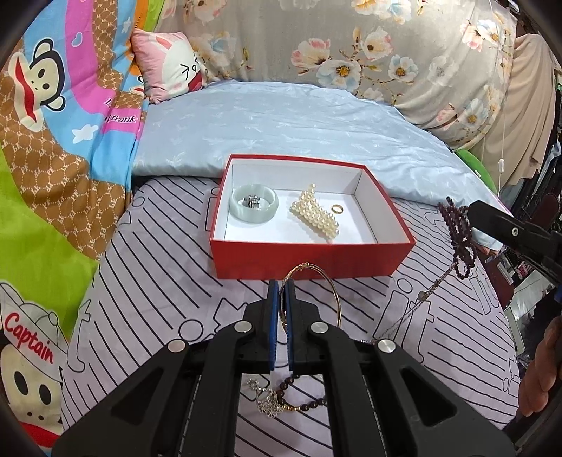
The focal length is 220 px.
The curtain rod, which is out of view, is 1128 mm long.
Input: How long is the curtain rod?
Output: 1128 mm
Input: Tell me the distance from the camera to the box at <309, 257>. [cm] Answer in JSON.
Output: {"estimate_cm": 21.4}
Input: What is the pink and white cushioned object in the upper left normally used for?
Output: It is a pillow, normally used for resting the head or for comfort.
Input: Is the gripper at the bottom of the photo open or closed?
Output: Closed, or nearly closed
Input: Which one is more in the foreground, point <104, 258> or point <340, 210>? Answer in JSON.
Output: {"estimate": "point <104, 258>"}
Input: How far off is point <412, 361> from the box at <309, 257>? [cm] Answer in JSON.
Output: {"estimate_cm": 16.3}
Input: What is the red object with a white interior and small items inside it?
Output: It is an open box.
